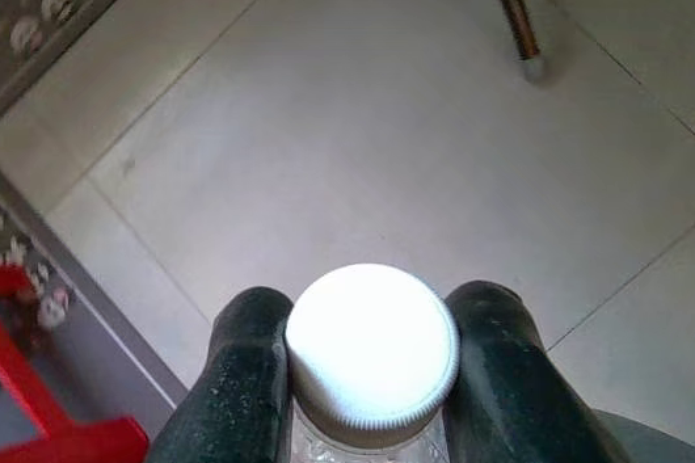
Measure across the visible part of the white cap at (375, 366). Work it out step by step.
Actual size ≈ 2.9 cm
Edges: (361, 264), (387, 446)
Size in the image = √((387 - 361)² + (446 - 264)²) = 184 px
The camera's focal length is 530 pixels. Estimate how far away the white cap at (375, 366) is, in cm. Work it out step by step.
Depth = focal length × actual size / size in the image = 530 × 2.9 / 184 = 8.4 cm
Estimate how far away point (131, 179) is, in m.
0.75
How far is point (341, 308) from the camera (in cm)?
8.4
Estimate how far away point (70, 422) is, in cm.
65.9
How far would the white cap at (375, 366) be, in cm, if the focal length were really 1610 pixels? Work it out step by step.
Depth = focal length × actual size / size in the image = 1610 × 2.9 / 184 = 25.4 cm
